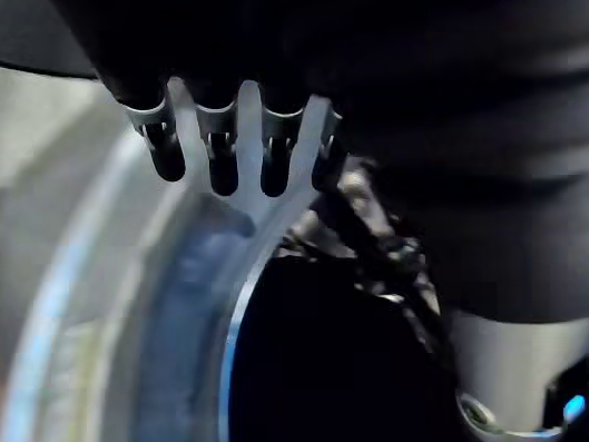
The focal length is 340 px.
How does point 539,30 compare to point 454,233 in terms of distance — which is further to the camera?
point 454,233

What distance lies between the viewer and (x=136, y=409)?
15.7 cm

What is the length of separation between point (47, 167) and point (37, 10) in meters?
0.083

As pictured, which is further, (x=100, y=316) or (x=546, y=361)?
(x=100, y=316)

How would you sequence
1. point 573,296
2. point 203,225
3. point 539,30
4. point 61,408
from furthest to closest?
point 203,225 → point 61,408 → point 573,296 → point 539,30

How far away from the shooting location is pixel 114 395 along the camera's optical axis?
15.5cm

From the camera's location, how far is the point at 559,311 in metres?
0.068

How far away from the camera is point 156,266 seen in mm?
180

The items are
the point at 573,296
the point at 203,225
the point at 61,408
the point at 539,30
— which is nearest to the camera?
the point at 539,30

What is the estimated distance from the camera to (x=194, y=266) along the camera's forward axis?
18.6 cm

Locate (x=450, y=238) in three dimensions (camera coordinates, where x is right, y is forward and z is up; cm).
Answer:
(3.1, 6.8, -0.4)

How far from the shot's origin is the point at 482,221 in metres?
0.061

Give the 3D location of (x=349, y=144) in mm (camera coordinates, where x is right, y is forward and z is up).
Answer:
(11, 72, 16)

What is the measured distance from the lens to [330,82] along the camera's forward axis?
61 mm

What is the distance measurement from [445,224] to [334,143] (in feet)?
0.198

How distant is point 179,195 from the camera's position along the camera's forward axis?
189mm

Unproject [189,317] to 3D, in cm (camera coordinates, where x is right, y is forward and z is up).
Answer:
(-5.8, 18.2, -5.3)

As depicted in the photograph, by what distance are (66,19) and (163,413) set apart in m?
0.165

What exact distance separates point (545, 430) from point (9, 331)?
0.216 m

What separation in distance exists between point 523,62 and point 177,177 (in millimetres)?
127

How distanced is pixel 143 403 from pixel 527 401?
0.522ft

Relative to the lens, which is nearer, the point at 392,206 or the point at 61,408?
the point at 392,206

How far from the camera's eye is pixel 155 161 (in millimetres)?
133
